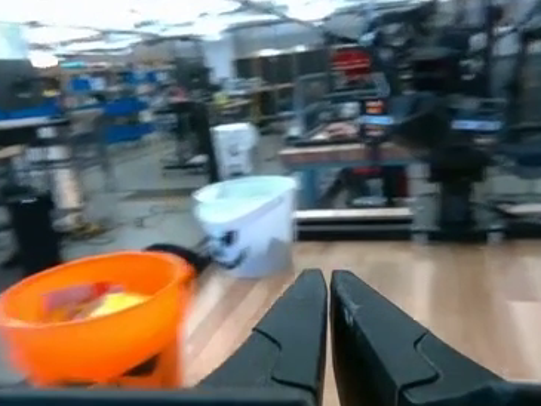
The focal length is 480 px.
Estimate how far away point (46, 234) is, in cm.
322.7
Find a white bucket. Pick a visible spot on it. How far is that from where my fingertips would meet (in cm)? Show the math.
Where the fingertips would meet: pixel (330, 295), depth ≈ 11.0 cm
White bucket: pixel (245, 206), depth ≈ 61.2 cm
Forward = object depth - fingertip depth = 61.2 - 11.0 = 50.2 cm
Right of the fingertips ≈ -6.2 cm
Down from the fingertips ≈ -2.5 cm
Straight-line distance = sqrt(forward^2 + right^2 + down^2) = sqrt(50.2^2 + (-6.2)^2 + (-2.5)^2) = 50.6 cm
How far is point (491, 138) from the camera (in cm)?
53.6
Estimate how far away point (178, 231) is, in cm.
393.2
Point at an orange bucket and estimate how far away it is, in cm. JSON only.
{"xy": [116, 348], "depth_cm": 34.3}
